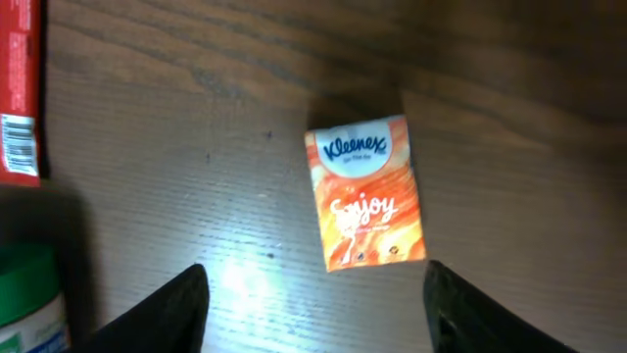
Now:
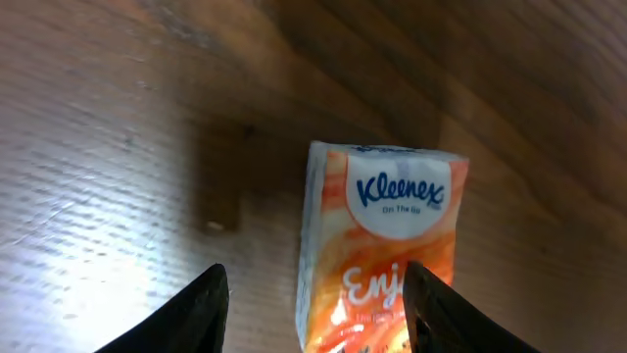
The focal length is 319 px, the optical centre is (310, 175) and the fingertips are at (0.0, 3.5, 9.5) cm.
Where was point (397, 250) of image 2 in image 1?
[360, 184]
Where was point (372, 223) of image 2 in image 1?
[339, 170]
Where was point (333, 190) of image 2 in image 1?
[311, 155]
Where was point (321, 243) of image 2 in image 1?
[314, 189]
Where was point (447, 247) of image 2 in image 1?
[401, 177]
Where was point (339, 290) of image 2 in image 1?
[330, 216]
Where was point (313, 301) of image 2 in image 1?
[318, 228]
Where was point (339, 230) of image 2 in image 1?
[320, 179]
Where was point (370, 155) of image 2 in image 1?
[332, 129]
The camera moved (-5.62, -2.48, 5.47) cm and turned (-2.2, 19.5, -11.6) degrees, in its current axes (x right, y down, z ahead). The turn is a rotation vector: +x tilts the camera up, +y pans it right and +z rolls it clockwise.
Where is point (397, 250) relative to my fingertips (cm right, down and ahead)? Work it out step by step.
Same point in image 1: (360, 184)
Lens distortion: small
Without the rotation = (360, 184) rotated by (2.2, -19.5, 11.6) degrees = (249, 171)
Shift in x = 249 - 397 = -148 px
Pixels from centre = 249 - 310 = -61 px
Depth = (focal length * move right - pixels from centre * move ahead) / shift = (319 * (-5.62) - (-61) * 5.47) / (-148) = (-1792.78 - (-333.67)) / (-148) = -1459.11 / (-148) = 9.9 cm
Right of the camera = (x - centre x) * depth / focal length = (397 - 310) * 9.9 / 319 = 2.7 cm
Down from the camera = (y - centre y) * depth / focal length = (250 - 175) * 9.9 / 319 = 2.3 cm
From the fingertips = (right, down, depth) - fingertips = (2.7, 2.3, 9.9) - (0.0, 3.5, 9.5) = (2.7, -1.2, 0.4) cm
Between the fingers? maybe
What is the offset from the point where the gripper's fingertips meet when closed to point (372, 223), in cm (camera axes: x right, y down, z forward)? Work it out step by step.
Same point in image 1: (339, 170)
Lens distortion: small
Without the rotation = (339, 170) rotated by (2.2, -19.5, 11.6) degrees = (231, 152)
Shift in x = 231 - 372 = -141 px
Pixels from centre = 231 - 310 = -79 px
Depth = (focal length * move right - pixels from centre * move ahead) / shift = (319 * (-5.62) - (-79) * 5.47) / (-141) = (-1792.78 - (-432.13)) / (-141) = -1360.65 / (-141) = 9.7 cm
Right of the camera = (x - centre x) * depth / focal length = (372 - 310) * 9.7 / 319 = 1.9 cm
Down from the camera = (y - centre y) * depth / focal length = (223 - 175) * 9.7 / 319 = 1.5 cm
From the fingertips = (right, down, depth) - fingertips = (1.9, 1.5, 9.7) - (0.0, 3.5, 9.5) = (1.9, -2.0, 0.2) cm
Between the fingers? maybe
